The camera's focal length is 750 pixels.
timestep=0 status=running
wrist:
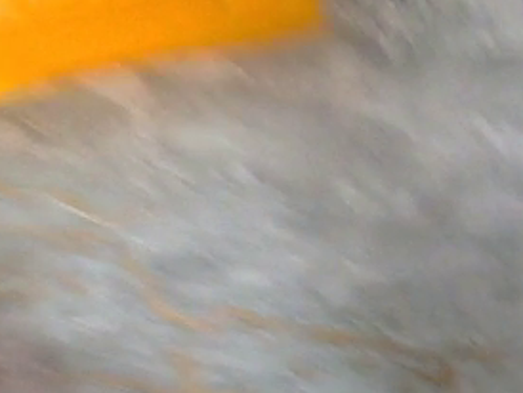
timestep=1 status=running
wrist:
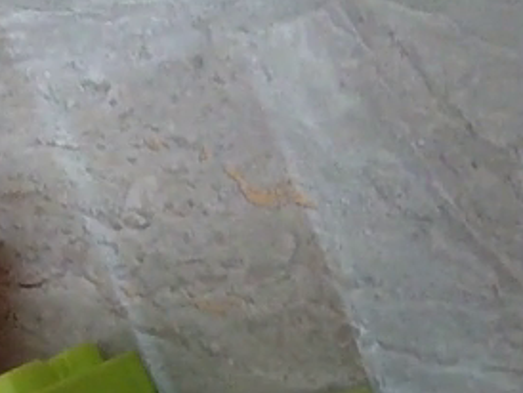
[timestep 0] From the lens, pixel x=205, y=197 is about 15.1 centimeters away.
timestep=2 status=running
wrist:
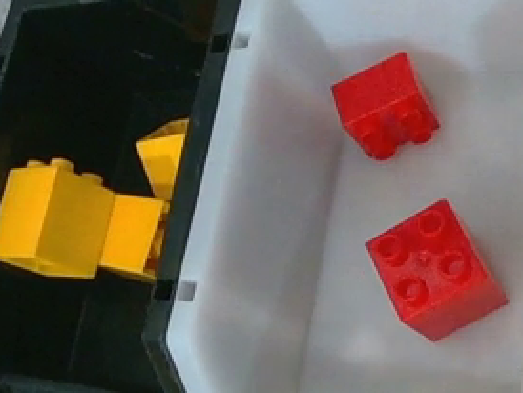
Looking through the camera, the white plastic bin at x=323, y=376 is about 28.6 centimeters away.
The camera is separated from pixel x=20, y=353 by 32.6 centimeters.
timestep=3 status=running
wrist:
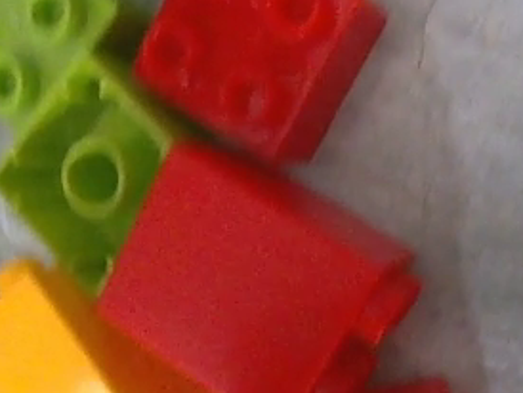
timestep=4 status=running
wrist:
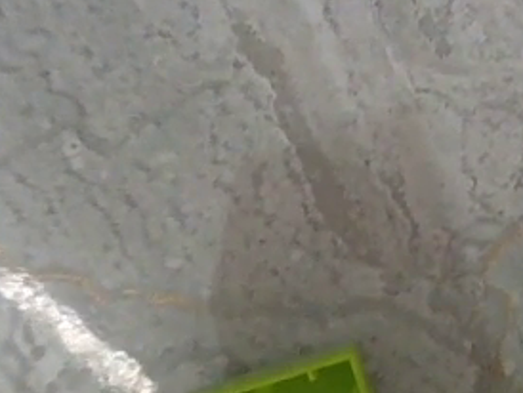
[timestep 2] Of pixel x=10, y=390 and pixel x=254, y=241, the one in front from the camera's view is pixel x=254, y=241.
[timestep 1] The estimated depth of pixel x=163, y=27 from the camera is 13.1 centimeters.
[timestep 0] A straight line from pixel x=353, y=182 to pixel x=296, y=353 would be 3.5 centimeters long.
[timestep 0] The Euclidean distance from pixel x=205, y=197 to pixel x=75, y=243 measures 2.9 centimeters.
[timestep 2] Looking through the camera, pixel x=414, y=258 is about 24.4 centimeters away.
